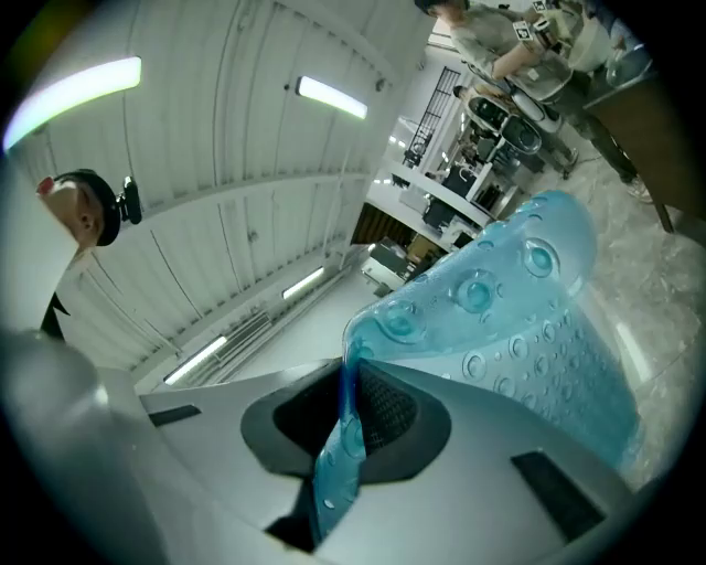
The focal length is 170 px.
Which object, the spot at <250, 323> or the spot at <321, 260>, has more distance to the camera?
The spot at <321, 260>.
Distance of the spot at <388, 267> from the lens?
4.15 m.
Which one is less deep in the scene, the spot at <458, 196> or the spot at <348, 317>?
The spot at <458, 196>.
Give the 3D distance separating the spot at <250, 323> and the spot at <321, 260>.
2.07 m.
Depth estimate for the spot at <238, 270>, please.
2.11 m.
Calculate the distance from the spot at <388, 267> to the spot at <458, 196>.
2.25 m.
